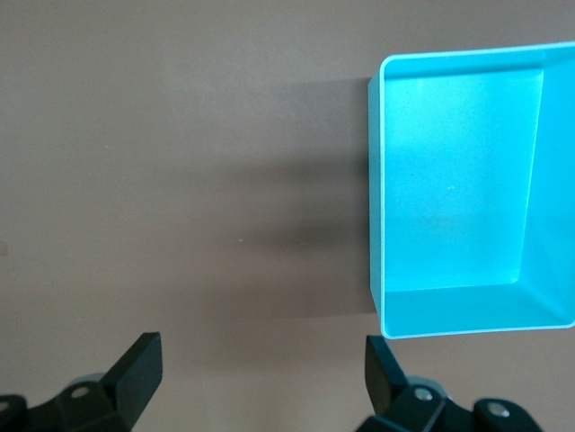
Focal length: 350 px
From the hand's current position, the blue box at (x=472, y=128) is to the right.
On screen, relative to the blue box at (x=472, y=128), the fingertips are lower.
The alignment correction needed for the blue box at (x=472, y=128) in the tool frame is 10.0 inches right and 5.6 inches up.
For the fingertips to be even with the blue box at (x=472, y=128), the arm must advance 12.1 inches.
